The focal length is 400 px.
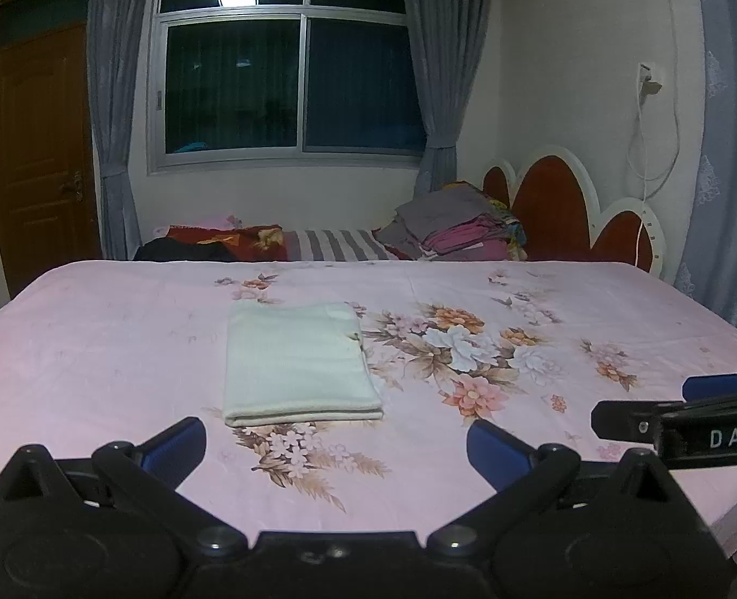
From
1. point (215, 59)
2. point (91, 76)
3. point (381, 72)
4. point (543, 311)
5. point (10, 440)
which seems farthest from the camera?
point (381, 72)

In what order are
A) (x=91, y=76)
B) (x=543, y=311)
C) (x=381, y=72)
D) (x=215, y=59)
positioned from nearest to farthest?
1. (x=543, y=311)
2. (x=91, y=76)
3. (x=215, y=59)
4. (x=381, y=72)

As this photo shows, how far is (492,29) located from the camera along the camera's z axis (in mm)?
2012

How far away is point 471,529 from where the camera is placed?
0.195 ft

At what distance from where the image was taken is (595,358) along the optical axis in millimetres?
607

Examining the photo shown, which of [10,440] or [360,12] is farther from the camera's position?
[360,12]

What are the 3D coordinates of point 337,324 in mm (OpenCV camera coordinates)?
(-45, 36, 581)

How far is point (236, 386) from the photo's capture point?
0.446m

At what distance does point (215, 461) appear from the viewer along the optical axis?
0.354 metres

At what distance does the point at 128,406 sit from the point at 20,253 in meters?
2.404

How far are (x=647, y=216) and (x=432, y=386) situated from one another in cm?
123.2

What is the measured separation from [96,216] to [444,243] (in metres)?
1.916

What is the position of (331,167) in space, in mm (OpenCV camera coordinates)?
(-203, -763, 2208)

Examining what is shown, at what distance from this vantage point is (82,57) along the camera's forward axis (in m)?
1.484

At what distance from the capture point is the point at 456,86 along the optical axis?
6.841 ft

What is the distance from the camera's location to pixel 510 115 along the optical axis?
211.2cm

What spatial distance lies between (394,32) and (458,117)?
0.647 metres

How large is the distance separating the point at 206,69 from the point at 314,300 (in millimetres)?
1909

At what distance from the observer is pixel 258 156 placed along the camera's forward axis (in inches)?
82.81

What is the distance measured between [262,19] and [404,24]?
0.822 meters

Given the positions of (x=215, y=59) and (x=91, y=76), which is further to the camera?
(x=215, y=59)

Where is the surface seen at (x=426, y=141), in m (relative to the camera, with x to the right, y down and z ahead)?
(0.363, -0.965, 2.301)

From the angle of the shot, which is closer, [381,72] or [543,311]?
[543,311]
